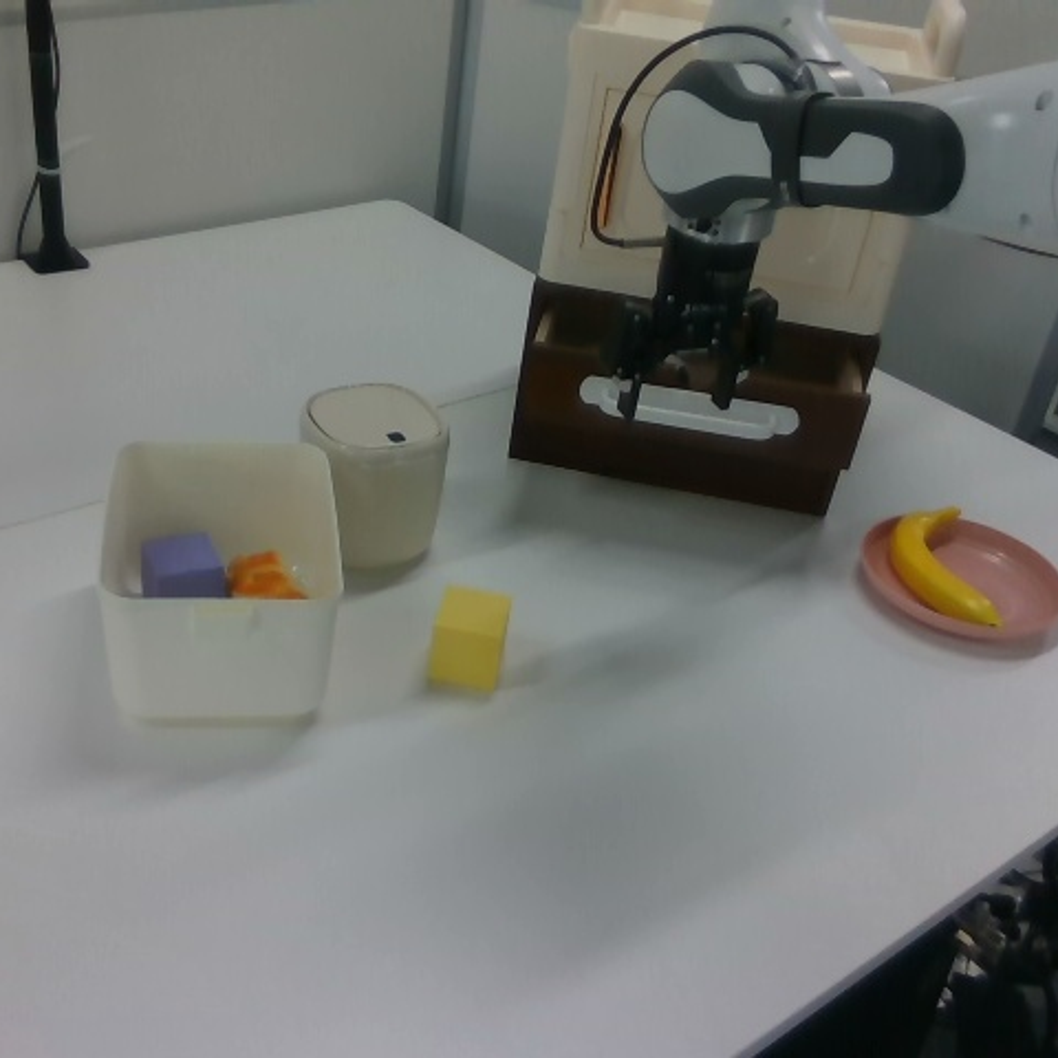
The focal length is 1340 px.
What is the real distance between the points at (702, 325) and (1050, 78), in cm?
41.1
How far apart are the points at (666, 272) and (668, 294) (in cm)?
1.7
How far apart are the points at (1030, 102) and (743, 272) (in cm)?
35.2
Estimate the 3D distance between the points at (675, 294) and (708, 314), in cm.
4.4
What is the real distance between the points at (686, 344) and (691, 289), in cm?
6.2
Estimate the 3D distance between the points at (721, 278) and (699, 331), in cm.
6.4
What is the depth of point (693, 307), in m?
1.089
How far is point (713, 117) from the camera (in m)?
0.855
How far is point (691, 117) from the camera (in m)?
0.867
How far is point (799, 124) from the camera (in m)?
0.801
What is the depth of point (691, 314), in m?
1.092
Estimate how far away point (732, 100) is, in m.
0.846
